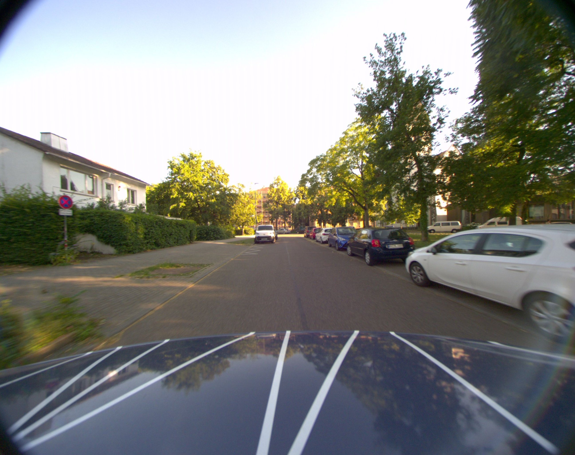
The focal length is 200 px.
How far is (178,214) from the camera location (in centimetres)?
2763

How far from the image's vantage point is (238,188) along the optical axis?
4207 cm

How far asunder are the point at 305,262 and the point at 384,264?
10.6 ft

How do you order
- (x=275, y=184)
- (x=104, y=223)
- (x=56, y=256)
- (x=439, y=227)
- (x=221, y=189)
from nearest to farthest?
(x=56, y=256) → (x=104, y=223) → (x=221, y=189) → (x=439, y=227) → (x=275, y=184)

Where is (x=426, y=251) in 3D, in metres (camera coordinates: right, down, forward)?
(3.31, 0.53, 4.86)

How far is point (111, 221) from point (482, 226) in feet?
146

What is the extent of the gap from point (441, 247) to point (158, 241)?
16130 mm

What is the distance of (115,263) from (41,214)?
319 cm

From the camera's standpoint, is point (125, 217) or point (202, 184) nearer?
point (125, 217)

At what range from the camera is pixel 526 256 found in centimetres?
293

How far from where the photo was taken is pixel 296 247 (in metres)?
15.9

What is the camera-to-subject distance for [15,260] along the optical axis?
8.12 metres

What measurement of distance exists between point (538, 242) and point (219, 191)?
31.2 m

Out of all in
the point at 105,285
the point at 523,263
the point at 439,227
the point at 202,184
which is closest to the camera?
the point at 523,263

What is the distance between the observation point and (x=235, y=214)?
38.6 m

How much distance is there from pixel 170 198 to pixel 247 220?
44.9 feet

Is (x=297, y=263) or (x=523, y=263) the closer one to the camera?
(x=523, y=263)

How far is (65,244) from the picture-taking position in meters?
8.54

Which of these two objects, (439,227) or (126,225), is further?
(439,227)

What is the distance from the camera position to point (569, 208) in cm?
3023

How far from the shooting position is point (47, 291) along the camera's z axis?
5368 mm

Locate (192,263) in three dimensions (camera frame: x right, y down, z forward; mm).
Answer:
(-4591, 1588, 9605)

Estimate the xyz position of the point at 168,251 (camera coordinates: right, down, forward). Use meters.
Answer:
(-8.41, 1.52, 14.15)
